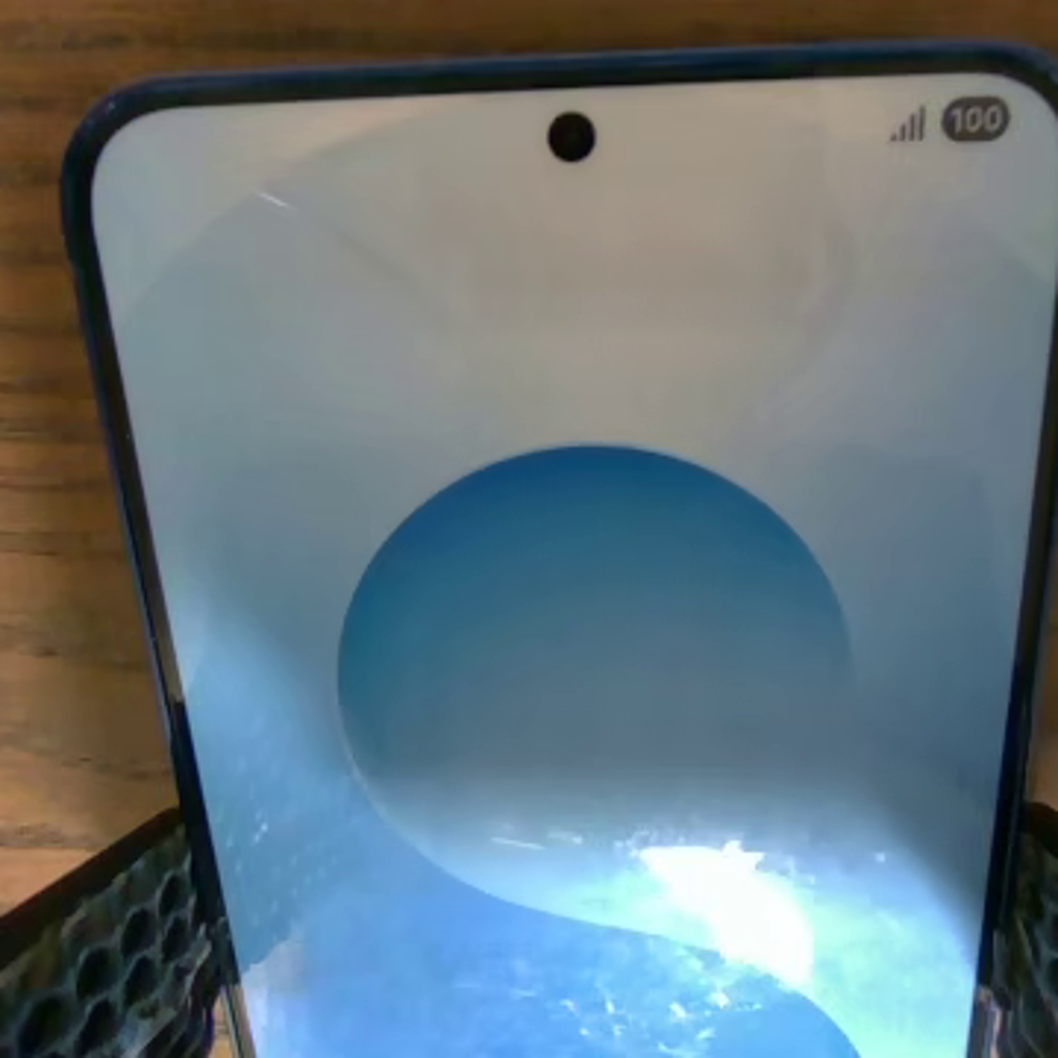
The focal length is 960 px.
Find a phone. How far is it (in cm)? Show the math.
Position in the image: (583, 336)
Edge pixels: (133, 551), (1047, 551)
Apparent span = 1047 - 133 = 914 px
Physical span ≈ 7.5 cm
Depth = focal length · physical span / apparent span = 960 · 7.5 / 914 = 7.9 cm
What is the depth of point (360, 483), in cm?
7.6
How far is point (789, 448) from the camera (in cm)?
7.5
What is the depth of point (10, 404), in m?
0.08
